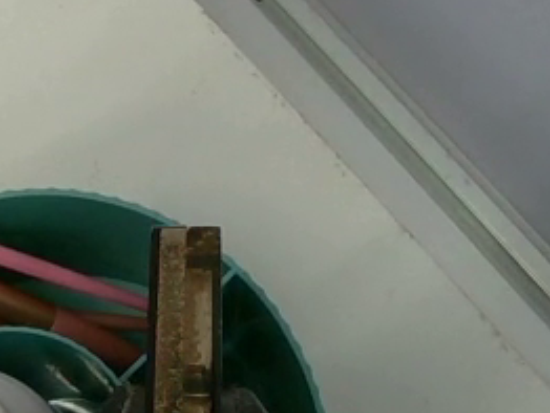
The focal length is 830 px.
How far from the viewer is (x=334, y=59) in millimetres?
371

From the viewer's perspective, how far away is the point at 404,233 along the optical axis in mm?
321

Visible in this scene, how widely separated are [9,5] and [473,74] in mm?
193

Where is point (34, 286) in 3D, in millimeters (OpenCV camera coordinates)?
(-66, 22, 220)

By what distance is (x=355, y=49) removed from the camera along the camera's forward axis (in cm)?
39.1

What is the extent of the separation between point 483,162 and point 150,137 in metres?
0.143

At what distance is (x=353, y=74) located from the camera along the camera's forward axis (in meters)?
0.369

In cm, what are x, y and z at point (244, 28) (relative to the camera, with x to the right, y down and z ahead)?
(-1.4, -7.7, 36.9)

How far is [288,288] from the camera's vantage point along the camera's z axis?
0.308 m

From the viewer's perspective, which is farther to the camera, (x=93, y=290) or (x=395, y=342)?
(x=395, y=342)

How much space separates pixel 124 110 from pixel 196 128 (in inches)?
1.17

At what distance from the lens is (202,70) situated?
1.116ft

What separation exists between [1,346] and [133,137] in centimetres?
15.7

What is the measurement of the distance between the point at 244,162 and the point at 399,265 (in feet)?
0.233

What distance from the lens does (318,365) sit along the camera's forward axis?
0.298 meters

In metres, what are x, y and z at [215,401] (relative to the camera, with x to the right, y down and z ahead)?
(-0.010, 0.031, 0.130)

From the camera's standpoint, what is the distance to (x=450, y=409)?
295mm

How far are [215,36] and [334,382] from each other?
149mm

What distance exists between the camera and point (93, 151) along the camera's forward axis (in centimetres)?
32.2
